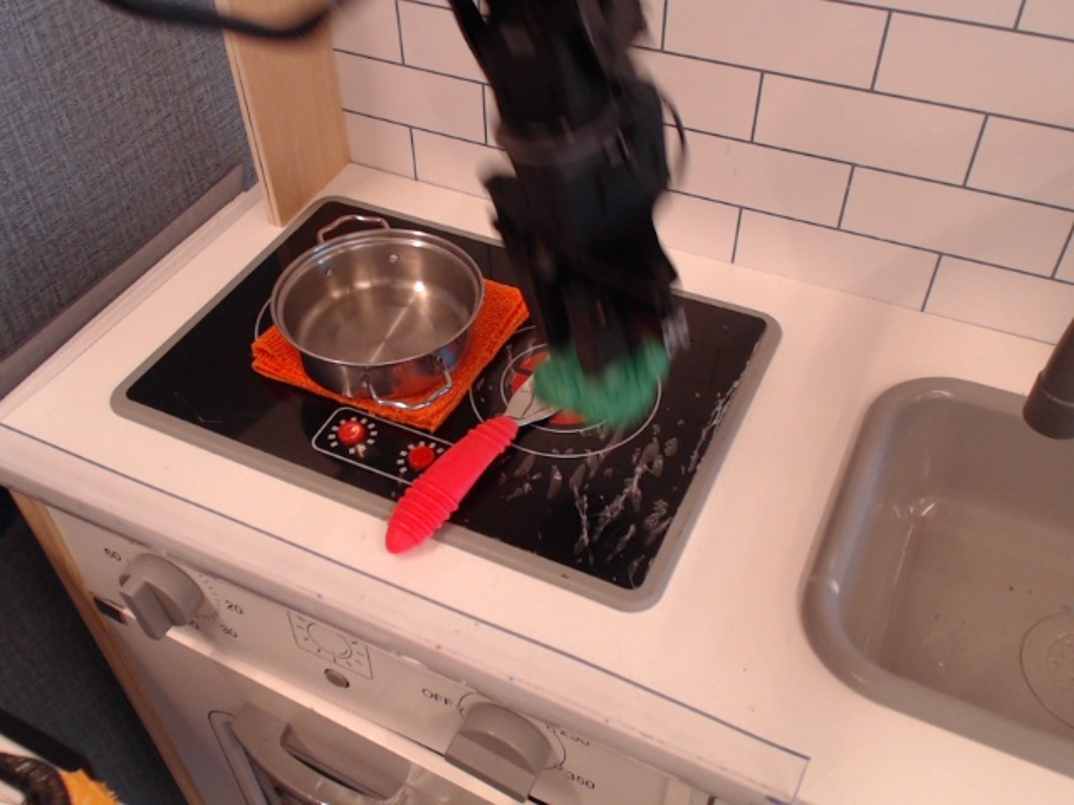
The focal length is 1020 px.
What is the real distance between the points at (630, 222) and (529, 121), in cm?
5.7
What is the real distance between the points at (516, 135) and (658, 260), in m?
0.063
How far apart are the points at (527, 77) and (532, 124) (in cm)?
1.7
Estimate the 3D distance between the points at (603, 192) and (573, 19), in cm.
6.0
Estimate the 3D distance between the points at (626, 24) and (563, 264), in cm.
9.3
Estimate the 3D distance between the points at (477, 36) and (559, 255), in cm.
7.9
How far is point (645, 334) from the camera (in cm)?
35.6
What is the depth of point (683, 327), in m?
0.350
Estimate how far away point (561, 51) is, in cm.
30.0
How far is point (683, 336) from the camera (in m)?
0.353
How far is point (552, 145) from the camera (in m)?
0.321
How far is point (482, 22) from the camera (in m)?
0.318
